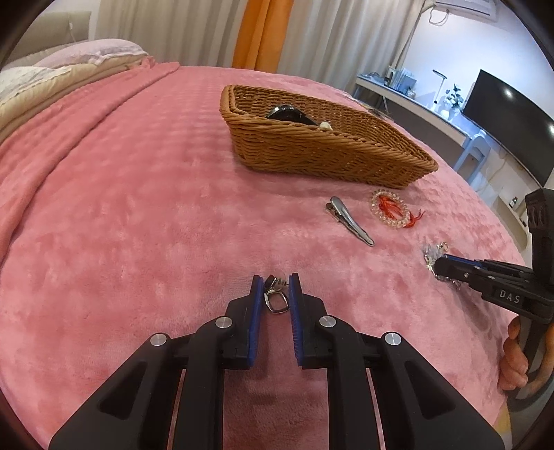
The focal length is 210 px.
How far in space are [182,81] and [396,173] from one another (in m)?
0.693

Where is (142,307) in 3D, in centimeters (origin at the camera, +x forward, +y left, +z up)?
(9.5, 7.4, -4.3)

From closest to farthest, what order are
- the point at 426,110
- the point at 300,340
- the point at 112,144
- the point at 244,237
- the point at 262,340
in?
1. the point at 300,340
2. the point at 262,340
3. the point at 244,237
4. the point at 112,144
5. the point at 426,110

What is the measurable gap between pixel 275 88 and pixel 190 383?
0.803m

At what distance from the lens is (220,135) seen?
0.254 meters

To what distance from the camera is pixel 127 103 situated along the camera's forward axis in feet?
1.038

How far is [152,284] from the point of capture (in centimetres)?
10.6

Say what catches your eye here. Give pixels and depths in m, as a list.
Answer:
- silver earring (275,298): 0.121 m
- wicker basket (312,152): 0.194 m

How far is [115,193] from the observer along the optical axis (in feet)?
0.474

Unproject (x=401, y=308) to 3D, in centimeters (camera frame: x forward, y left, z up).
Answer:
(13.3, -9.4, -5.9)

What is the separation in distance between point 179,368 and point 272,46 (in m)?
2.128

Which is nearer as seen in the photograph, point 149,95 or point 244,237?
point 244,237

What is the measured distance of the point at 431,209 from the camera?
262 millimetres

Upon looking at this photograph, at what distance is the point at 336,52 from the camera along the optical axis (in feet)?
4.882

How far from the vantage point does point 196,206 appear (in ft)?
0.513

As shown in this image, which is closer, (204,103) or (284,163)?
(284,163)

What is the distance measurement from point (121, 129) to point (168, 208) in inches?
8.24

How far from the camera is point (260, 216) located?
165 mm
